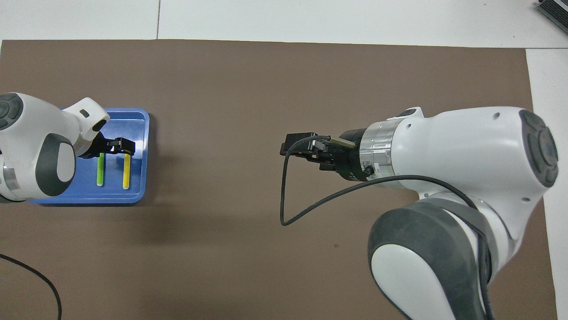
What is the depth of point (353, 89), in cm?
92.3
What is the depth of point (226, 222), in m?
0.854
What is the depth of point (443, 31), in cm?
94.6
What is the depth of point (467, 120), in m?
0.294
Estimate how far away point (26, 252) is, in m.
0.829
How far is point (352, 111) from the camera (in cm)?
90.7
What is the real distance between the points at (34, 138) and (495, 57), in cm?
118.4
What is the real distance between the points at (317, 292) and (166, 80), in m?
0.752
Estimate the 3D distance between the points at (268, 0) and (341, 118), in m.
0.440
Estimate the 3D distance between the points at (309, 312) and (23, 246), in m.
0.802
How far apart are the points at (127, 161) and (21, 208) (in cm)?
32.5
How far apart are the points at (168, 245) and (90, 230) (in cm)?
22.1
